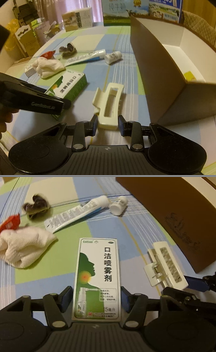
Prompt: Estimate the distance that separates the toothpaste tube @ x=75, y=215 and the small white bottle @ x=118, y=205.
Response: 3.4 in.

Prompt: What depth would a depth sensor at the camera report for the small white bottle @ x=118, y=205?
Response: 8.8 in.

Prompt: Looking at this photo, is the toothpaste tube @ x=75, y=215 or the white towel @ x=22, y=247 farther from where the picture was taken?
Response: The toothpaste tube.

Prompt: What's the range from the camera to pixel x=161, y=306?
Response: 3.1 in.

